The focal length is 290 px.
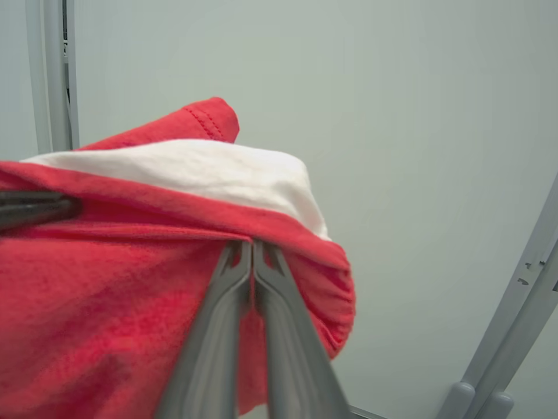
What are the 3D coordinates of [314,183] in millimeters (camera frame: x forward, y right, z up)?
(560, 68, 51)

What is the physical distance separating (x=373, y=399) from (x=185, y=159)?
735mm

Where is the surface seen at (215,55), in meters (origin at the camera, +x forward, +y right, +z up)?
(0.528, -0.119, 0.293)

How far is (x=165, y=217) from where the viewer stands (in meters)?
0.109

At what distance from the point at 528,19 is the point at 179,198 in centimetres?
57.0

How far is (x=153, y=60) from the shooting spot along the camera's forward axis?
1.831 feet

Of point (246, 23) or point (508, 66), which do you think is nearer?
point (508, 66)

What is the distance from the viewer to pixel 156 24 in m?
0.536

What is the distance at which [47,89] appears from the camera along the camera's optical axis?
534 mm

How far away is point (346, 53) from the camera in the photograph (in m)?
0.485

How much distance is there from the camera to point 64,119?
0.601m

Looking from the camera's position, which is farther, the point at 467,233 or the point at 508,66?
the point at 467,233

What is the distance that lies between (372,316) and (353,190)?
10.31 inches

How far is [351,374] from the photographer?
645 millimetres

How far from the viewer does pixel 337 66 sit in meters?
0.492

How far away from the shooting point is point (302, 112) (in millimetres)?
526

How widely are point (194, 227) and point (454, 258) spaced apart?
0.556 metres

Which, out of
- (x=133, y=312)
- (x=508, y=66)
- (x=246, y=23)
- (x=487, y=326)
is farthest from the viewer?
(x=487, y=326)

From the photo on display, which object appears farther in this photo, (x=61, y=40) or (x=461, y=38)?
(x=61, y=40)

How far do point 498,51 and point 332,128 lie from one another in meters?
0.258

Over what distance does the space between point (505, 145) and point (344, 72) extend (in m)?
0.277

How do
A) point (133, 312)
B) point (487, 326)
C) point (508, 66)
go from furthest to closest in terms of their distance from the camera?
point (487, 326) → point (508, 66) → point (133, 312)

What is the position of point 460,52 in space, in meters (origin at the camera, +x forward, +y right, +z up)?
(0.454, 0.273, 0.238)
